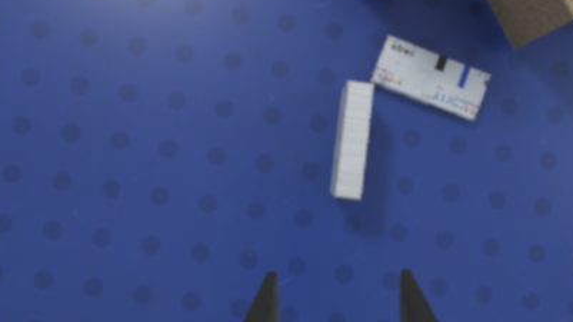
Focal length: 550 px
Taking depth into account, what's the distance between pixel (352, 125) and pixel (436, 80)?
69 mm
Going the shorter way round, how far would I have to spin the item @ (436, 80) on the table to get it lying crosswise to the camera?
21°
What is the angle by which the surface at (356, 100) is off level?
0°
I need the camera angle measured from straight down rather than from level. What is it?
2°
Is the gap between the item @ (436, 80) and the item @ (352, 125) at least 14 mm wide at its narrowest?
nope
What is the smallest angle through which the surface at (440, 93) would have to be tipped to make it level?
0°
